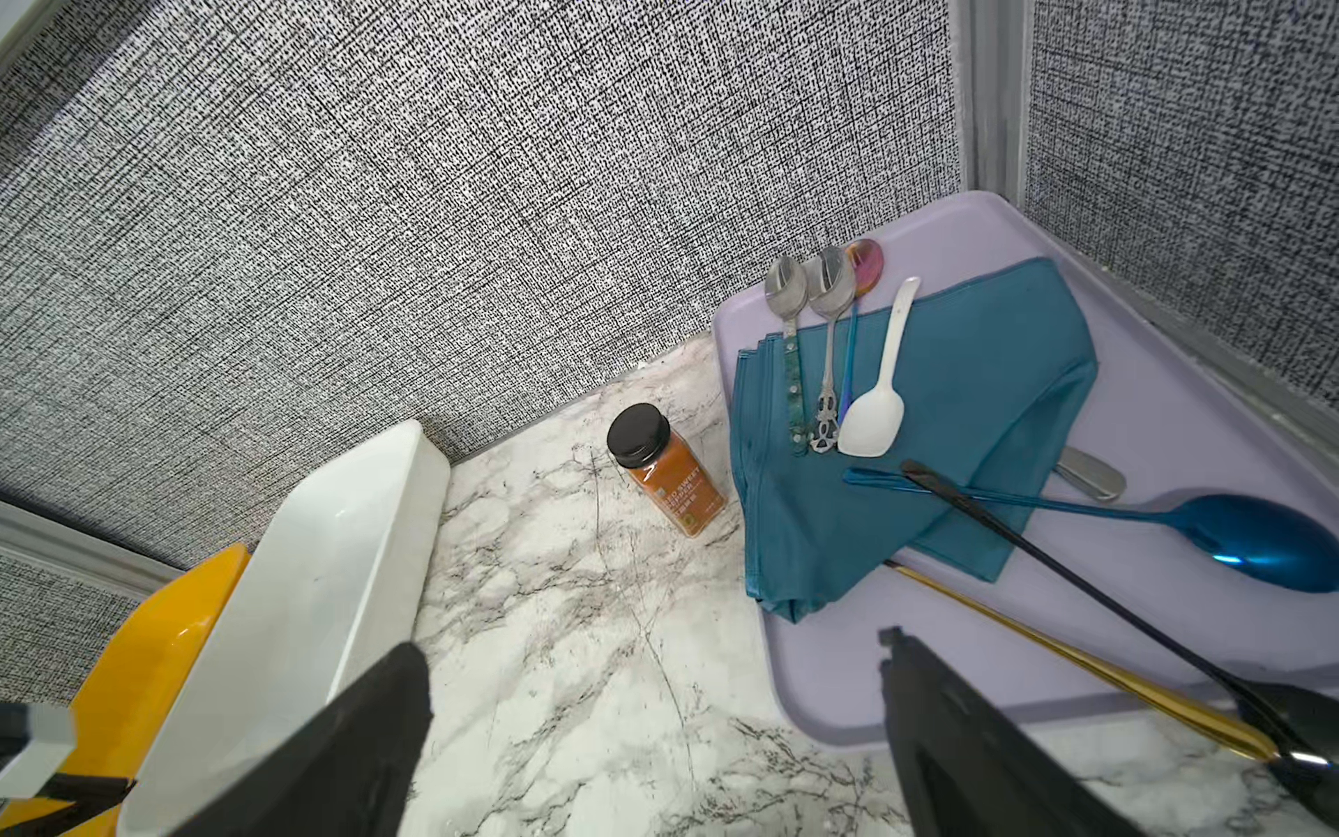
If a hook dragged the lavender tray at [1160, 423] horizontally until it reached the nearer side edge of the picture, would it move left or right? right
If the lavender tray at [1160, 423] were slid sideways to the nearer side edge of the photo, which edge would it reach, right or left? right
